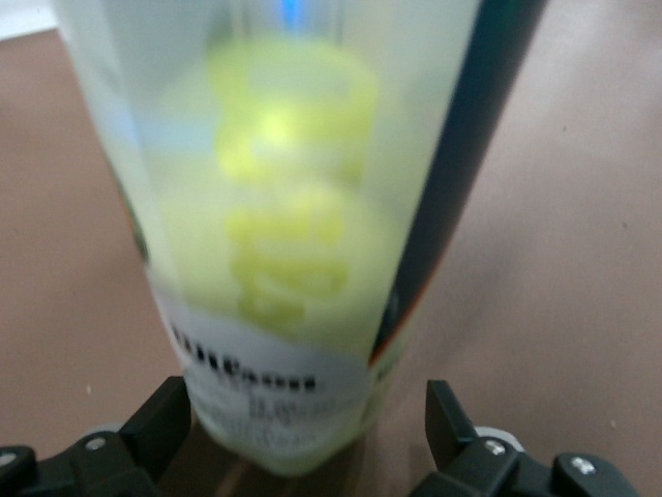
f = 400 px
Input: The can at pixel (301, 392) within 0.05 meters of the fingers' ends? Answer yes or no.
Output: no
